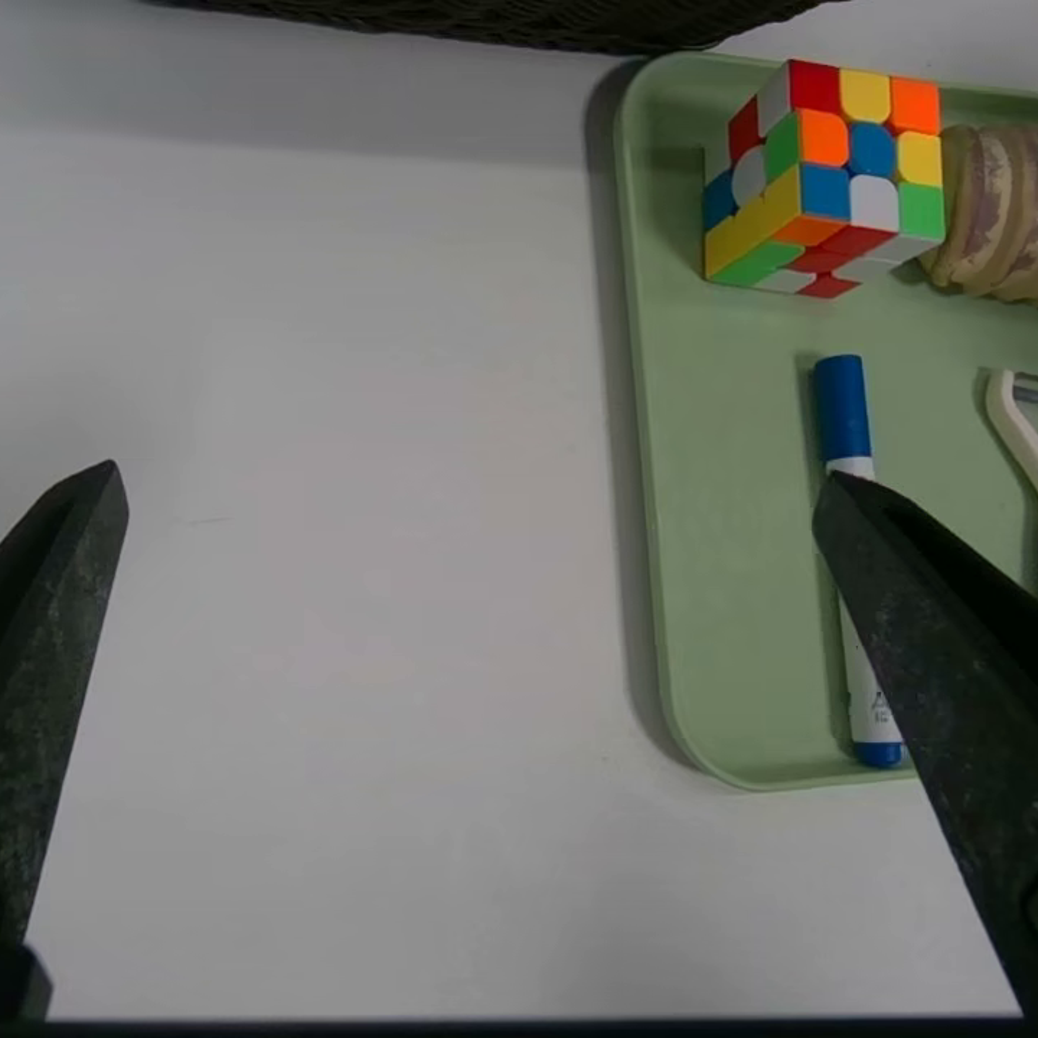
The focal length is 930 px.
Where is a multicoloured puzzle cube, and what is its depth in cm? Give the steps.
Location: (822, 160)
Opposite edges: (824, 65), (824, 297)
Size in the image = 297 - 65 = 232 px
Physical size: about 7.9 cm
Distance from the camera = focal length * physical size / size in the image = 930 * 7.9 / 232 = 31.7 cm
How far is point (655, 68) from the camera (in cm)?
34.0
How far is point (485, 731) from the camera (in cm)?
29.9
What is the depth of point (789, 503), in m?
0.335
